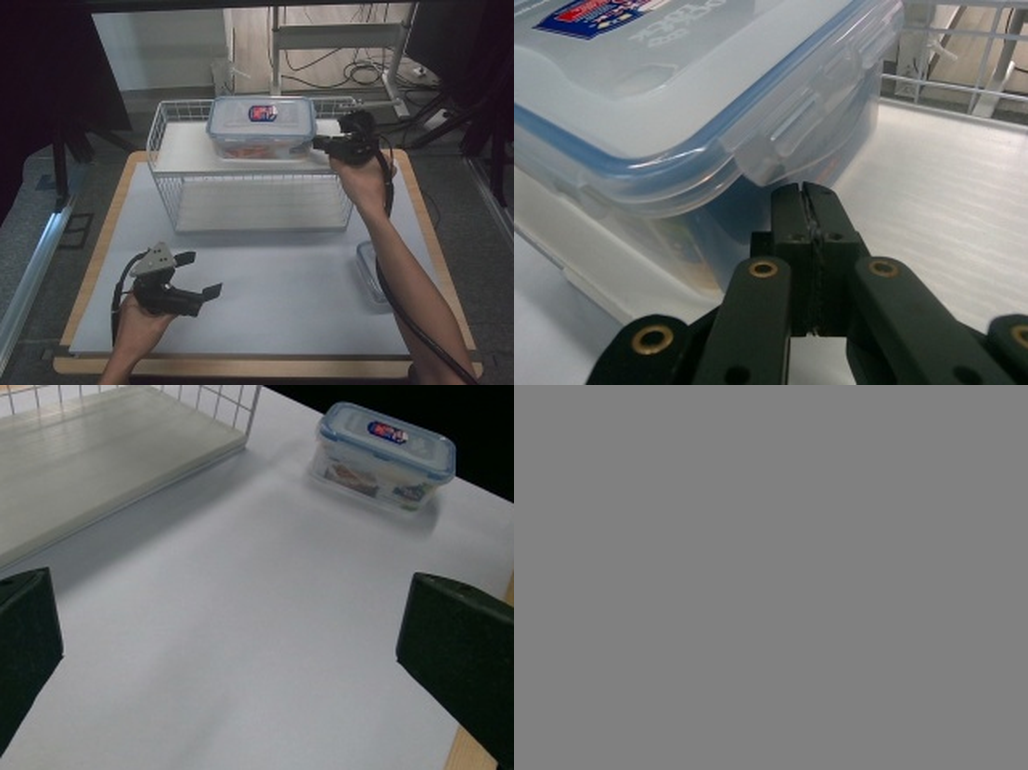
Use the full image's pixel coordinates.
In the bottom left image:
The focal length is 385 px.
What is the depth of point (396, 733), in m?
0.214
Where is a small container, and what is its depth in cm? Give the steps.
Pixel: (383, 456)
Edges: (317, 437), (445, 483)
Apparent span = √((445 − 317)² + (483 − 437)²) = 136 px
Real span ≈ 12.0 cm
Depth = focal length × real span / apparent span = 385 × 12.0 / 136 = 34.0 cm
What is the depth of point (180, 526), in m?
0.303
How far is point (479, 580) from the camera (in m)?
0.324
